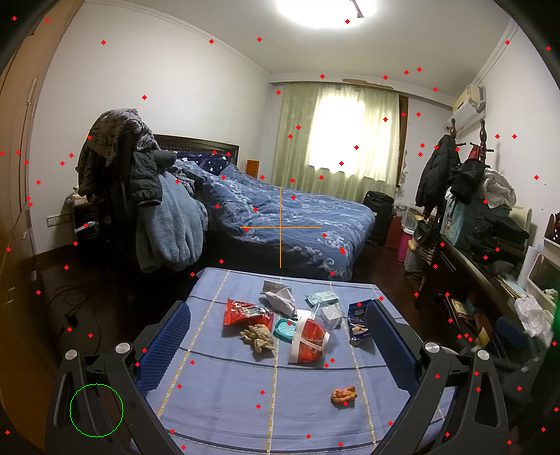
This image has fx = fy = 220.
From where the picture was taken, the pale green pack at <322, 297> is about 55.3 centimetres away.
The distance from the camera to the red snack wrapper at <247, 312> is 44.5 centimetres.
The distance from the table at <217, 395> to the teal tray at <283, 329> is 20.1 centimetres.
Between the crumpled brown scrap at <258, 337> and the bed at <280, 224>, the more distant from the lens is the bed.
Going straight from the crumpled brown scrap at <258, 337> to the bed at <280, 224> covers 64.3 centimetres.
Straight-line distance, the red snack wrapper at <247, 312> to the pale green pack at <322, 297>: 21.4 centimetres.
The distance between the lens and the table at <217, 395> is 25.7 centimetres.
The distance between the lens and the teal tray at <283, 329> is 41.8 centimetres.
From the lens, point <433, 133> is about 232.6 centimetres away.
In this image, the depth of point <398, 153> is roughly 267.1 centimetres.
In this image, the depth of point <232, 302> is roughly 46.8 centimetres.
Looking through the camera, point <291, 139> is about 338.4 centimetres away.
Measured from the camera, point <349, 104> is 279.7 centimetres away.
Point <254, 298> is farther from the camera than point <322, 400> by 25.6 centimetres.
